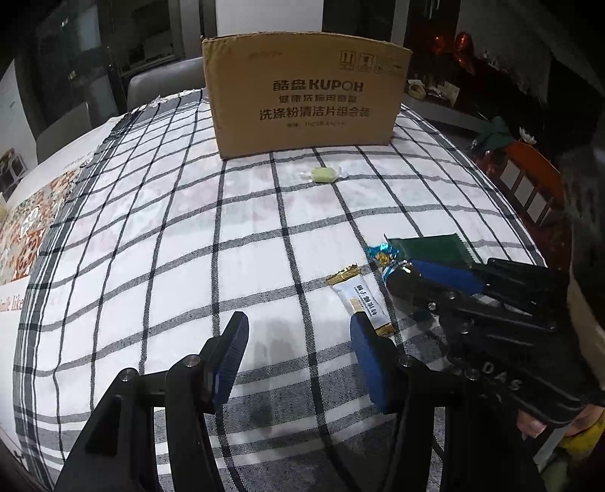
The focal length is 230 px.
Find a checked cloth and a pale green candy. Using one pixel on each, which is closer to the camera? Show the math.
Checked cloth: at (151, 242), depth: about 18.8 cm
Pale green candy: at (323, 175), depth: about 23.0 cm
Comparison: 18.8 < 23.0
Answer: checked cloth
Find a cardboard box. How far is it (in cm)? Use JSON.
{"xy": [306, 95], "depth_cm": 20.9}
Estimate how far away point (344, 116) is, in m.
0.241
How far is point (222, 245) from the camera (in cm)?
18.8
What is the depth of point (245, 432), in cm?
11.1
